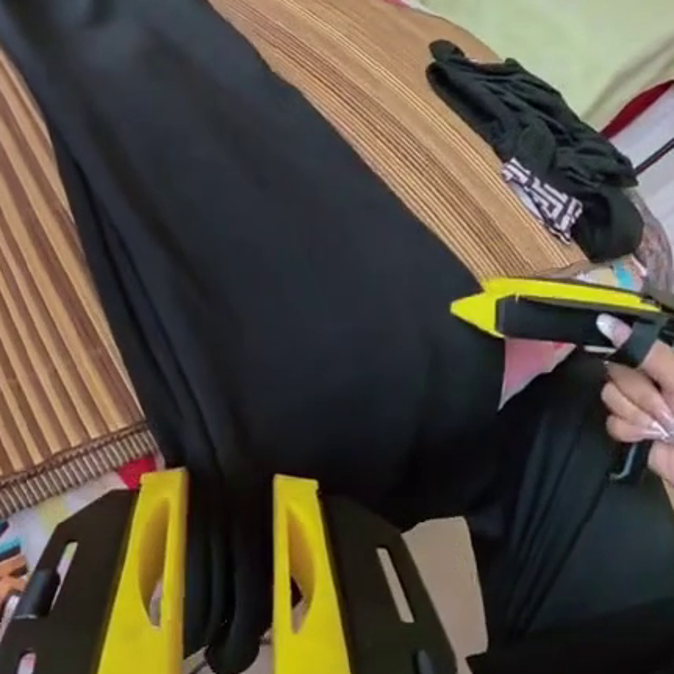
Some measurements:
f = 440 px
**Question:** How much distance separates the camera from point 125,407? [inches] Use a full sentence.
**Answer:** Looking through the camera, point 125,407 is about 7.5 in away.

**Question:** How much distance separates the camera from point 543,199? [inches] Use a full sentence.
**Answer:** Looking through the camera, point 543,199 is about 23.8 in away.

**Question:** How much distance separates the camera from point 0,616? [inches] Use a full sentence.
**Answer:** Looking through the camera, point 0,616 is about 4.8 in away.

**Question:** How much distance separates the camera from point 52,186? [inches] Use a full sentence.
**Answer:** Looking through the camera, point 52,186 is about 9.4 in away.

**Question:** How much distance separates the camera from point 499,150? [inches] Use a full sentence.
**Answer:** Looking through the camera, point 499,150 is about 25.2 in away.

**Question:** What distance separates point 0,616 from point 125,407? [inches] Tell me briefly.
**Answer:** Straight-line distance, point 0,616 to point 125,407: 4.5 in.

